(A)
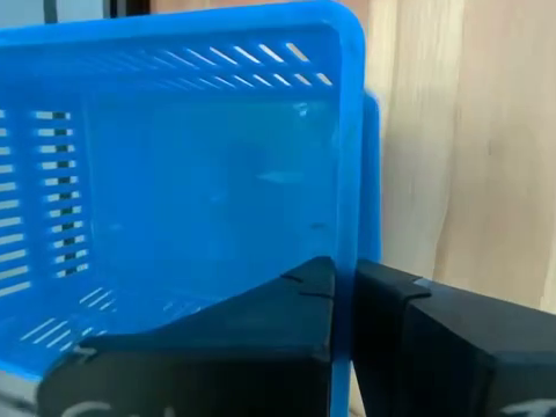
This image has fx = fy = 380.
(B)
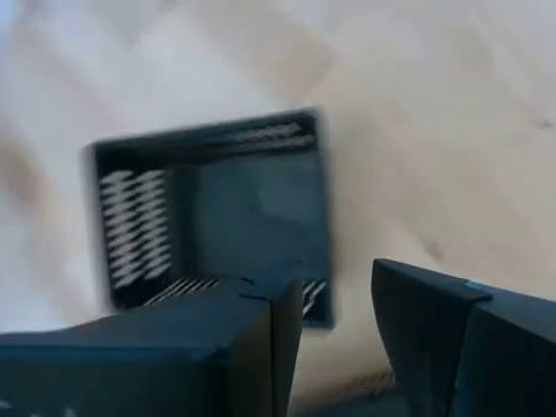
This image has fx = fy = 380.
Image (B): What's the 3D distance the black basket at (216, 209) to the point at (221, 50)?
It's about 119 mm.
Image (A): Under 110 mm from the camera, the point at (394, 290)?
yes
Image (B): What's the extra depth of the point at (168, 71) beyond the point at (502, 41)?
Something like 103 mm.
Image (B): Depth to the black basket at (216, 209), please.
Roughly 286 mm.
